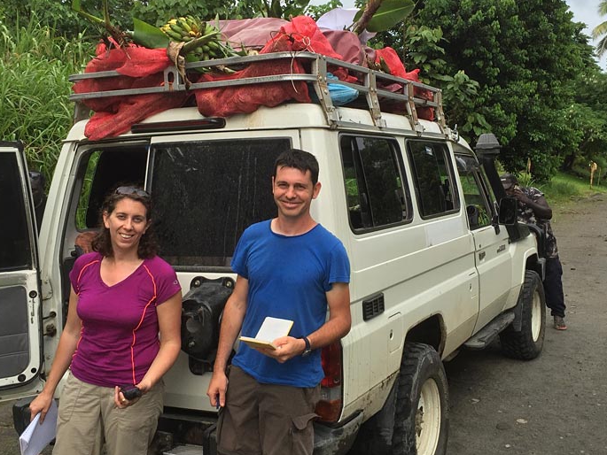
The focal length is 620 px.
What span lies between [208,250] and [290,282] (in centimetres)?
61

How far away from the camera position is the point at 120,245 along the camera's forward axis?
246cm

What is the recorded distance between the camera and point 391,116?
346 centimetres

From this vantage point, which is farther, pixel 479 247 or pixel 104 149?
pixel 479 247

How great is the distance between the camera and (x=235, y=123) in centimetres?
276

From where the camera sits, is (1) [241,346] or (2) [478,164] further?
(2) [478,164]

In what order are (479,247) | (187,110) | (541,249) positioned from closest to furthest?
(187,110)
(479,247)
(541,249)

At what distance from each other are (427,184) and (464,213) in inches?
21.0

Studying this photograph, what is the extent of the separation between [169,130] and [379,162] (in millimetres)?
1085

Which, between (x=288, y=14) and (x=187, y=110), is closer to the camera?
(x=187, y=110)

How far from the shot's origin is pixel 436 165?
3.95m

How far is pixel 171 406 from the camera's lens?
110 inches

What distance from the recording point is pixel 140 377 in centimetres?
248

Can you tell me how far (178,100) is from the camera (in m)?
2.95

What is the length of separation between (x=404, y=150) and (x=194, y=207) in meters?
1.30

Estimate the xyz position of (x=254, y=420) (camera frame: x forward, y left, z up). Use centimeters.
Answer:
(244, 19, -73)

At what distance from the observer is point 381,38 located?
1156cm

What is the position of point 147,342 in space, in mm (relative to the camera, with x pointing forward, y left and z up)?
(2501, 617, -452)

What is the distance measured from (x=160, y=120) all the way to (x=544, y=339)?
15.3 feet

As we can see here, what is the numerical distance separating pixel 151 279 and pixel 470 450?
97.4 inches

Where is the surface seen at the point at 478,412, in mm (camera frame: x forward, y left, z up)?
(4491, -1234, -1301)

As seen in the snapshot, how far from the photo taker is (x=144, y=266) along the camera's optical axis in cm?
248

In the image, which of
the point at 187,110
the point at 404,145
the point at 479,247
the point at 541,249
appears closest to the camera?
the point at 187,110
